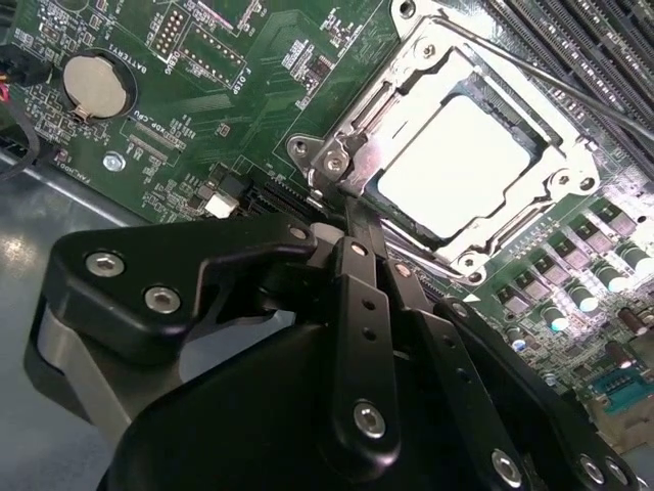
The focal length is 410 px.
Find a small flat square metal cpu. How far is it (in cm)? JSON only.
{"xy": [459, 165], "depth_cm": 14.4}
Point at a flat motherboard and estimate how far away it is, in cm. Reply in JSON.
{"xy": [234, 102], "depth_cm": 14.2}
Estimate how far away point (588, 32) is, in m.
0.127
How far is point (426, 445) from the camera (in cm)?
7.0
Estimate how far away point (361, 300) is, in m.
0.093
